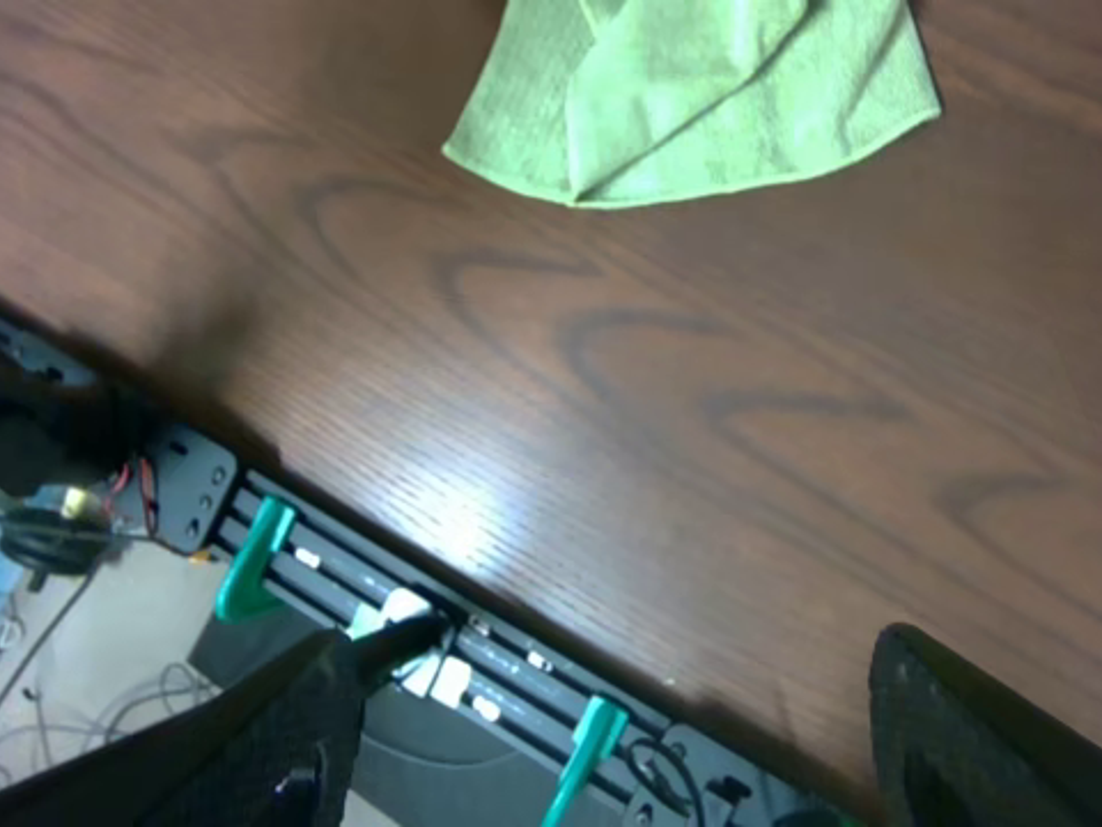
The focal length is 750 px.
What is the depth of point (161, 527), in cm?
46.2
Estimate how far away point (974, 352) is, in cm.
40.7
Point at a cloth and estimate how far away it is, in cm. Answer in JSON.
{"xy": [648, 102], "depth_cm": 44.0}
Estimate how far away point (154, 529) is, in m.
0.46
